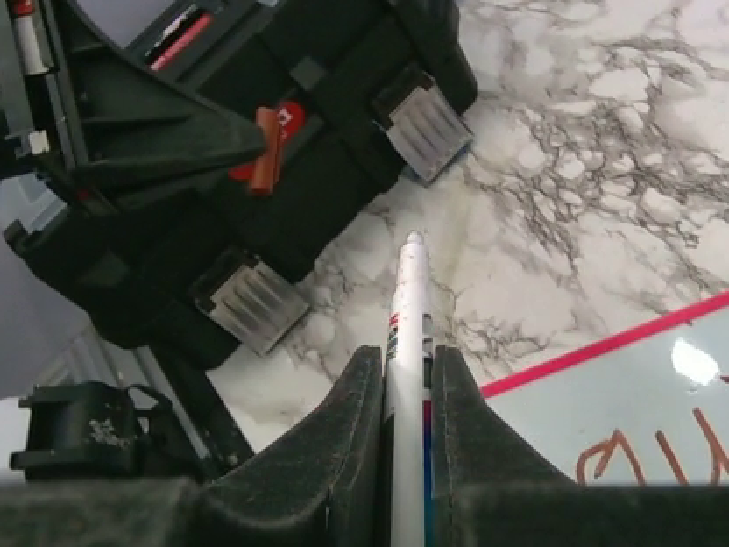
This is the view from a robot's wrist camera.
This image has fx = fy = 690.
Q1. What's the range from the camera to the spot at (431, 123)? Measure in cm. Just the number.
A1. 62.5

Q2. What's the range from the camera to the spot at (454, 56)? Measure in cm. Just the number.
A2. 62.5

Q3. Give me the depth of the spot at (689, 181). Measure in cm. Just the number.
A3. 50.4

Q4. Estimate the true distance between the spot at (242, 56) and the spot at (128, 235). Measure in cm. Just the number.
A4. 16.3

